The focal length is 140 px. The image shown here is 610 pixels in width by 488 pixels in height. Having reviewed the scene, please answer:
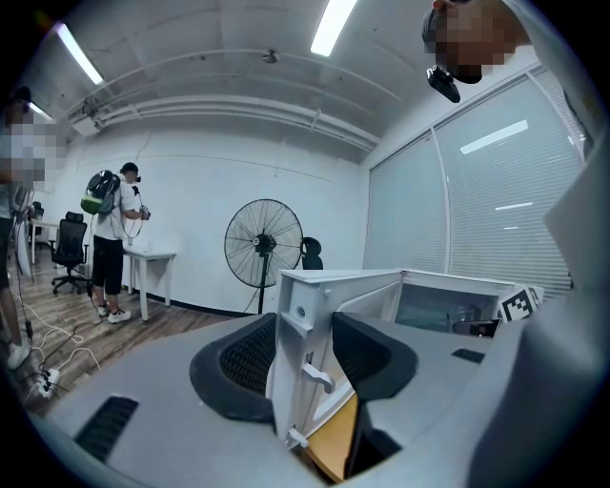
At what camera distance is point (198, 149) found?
1572 millimetres

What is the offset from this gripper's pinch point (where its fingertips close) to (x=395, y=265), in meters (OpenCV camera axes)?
(0.909, 0.173, 1.216)

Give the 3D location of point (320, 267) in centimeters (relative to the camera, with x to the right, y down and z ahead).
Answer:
(11.6, 18.2, 107.3)

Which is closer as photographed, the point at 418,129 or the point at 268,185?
the point at 418,129

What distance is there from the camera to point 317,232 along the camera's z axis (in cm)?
192.5

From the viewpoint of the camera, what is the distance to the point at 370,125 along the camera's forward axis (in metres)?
1.884

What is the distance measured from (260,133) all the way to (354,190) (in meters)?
1.667

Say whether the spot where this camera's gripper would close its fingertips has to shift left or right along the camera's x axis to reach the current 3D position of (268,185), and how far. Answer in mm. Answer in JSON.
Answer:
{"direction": "left", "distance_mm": 504}

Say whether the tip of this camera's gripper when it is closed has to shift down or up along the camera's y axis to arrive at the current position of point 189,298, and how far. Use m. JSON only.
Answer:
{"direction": "down", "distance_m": 0.681}

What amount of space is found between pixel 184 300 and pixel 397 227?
2.753 metres

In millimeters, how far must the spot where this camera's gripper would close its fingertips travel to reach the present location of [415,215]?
1508

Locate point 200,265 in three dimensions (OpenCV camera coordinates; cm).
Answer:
(-133.1, 28.2, 158.4)

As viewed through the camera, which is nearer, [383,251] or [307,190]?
[383,251]

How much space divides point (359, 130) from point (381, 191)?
35.86 inches

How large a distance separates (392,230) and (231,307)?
85.44 inches

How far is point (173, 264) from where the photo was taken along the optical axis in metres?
1.483

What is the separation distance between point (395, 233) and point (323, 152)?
1.634 m

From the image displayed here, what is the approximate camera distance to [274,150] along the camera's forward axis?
1852 mm

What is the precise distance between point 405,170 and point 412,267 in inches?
41.13

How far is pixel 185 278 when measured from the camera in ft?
4.997

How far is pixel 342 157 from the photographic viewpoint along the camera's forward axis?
2.110 metres

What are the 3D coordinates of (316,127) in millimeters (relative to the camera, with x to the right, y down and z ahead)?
(153, -1549, 1606)

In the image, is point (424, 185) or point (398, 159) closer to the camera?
point (424, 185)

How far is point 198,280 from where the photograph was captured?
1.572 m

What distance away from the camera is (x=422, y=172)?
3.541 feet
